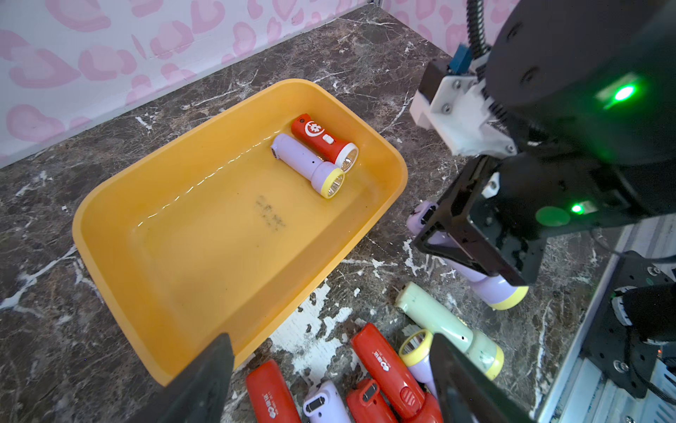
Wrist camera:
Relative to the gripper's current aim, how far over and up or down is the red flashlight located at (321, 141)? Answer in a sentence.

For a straight-on approach to the red flashlight located at (321, 141), shift the end effector 14 mm to the left and 10 mm up.

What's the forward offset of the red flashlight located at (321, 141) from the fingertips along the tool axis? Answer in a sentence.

The approach-axis offset between the TCP and the red flashlight located at (321, 141) is 310 mm.

